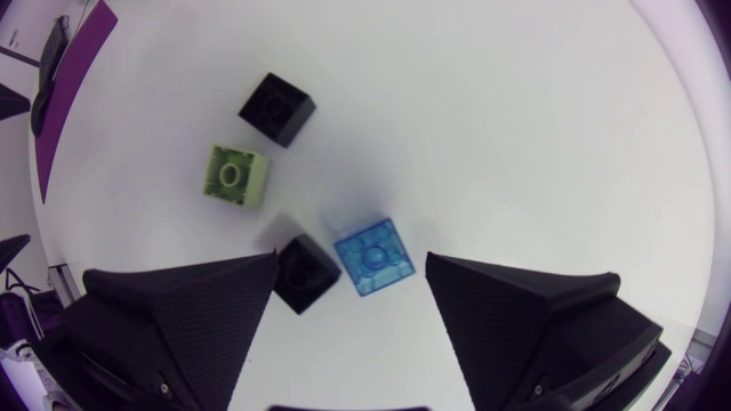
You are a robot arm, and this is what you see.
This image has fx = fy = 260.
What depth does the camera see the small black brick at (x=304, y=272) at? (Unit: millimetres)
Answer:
129 millimetres
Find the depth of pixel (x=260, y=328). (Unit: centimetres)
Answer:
15.2 centimetres
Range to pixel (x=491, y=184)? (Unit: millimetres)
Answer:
144 millimetres
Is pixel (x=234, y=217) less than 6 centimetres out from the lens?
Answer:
No
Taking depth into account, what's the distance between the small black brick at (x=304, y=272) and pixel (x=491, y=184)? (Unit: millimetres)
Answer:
120 millimetres
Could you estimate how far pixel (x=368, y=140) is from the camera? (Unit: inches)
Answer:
5.9 inches
